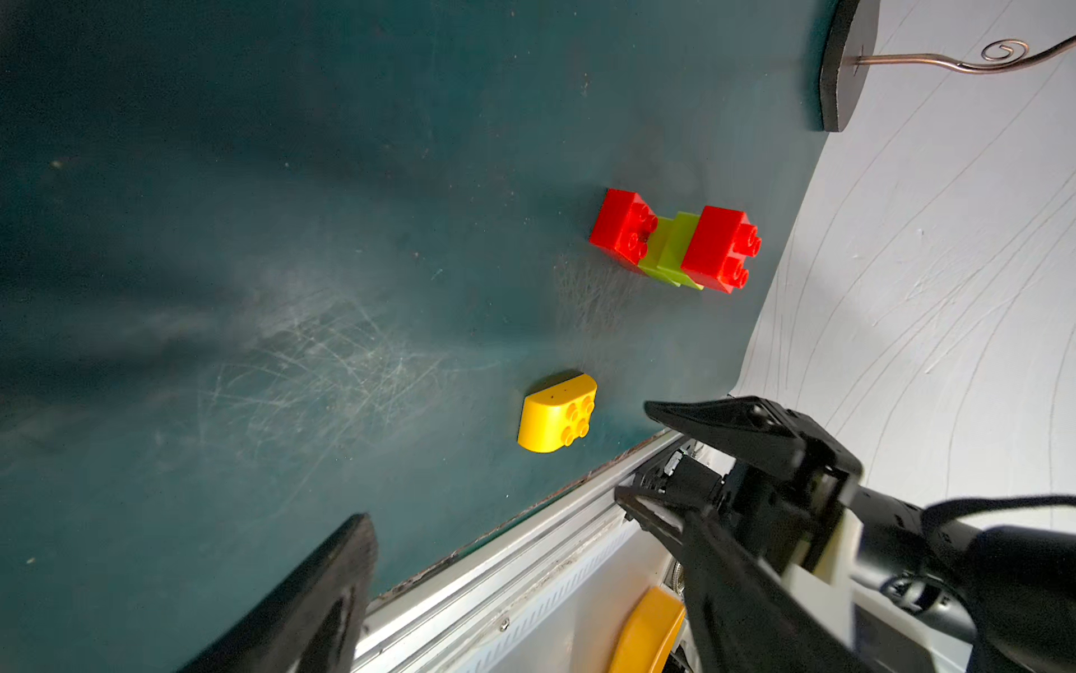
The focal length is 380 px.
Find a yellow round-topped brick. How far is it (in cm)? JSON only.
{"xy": [559, 415], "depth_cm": 22.8}
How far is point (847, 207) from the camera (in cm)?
59.5
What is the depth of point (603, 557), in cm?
43.4
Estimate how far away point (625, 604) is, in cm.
60.2
